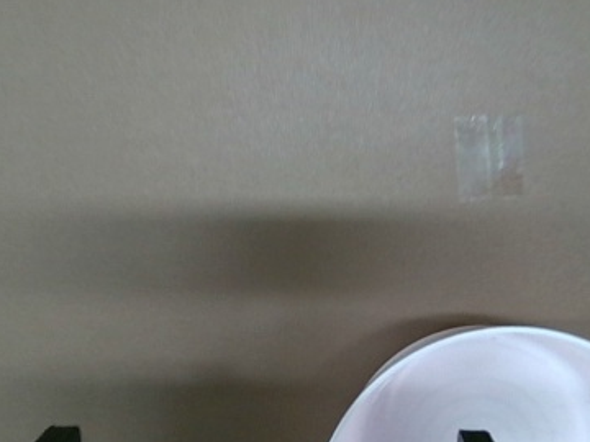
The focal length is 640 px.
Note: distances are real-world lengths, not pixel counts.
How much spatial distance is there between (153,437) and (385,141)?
139 millimetres

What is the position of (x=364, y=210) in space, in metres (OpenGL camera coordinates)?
(0.025, 0.004, -0.228)

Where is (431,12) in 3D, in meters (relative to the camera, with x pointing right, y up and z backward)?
(0.048, 0.073, -0.219)

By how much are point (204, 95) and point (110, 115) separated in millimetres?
34

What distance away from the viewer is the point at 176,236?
0.232 m

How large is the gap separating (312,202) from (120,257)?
0.073m

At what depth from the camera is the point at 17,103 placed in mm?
229

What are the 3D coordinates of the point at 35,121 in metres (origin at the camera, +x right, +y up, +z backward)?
(-0.094, 0.036, -0.230)

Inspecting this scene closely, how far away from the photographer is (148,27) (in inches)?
8.82

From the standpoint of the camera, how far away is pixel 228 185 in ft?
0.751

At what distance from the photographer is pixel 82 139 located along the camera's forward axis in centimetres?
23.0

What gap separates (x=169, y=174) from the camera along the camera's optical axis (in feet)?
0.753

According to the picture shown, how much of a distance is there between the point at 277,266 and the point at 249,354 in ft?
0.113

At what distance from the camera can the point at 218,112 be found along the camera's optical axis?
226 mm

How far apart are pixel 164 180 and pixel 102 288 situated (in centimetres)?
4.6

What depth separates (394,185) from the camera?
0.742 ft

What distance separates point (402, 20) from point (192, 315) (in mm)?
130

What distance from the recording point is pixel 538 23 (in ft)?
0.713
